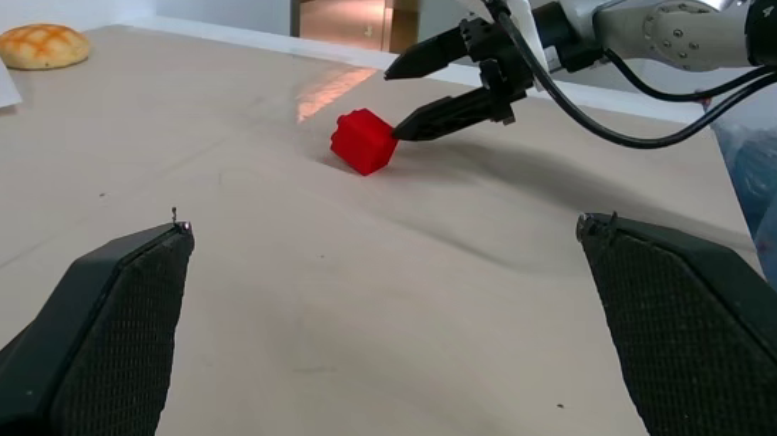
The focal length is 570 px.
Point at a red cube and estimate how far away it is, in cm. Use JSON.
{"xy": [365, 141], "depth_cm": 41.3}
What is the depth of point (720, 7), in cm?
31.2
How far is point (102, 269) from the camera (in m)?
0.08
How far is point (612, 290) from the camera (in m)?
0.09
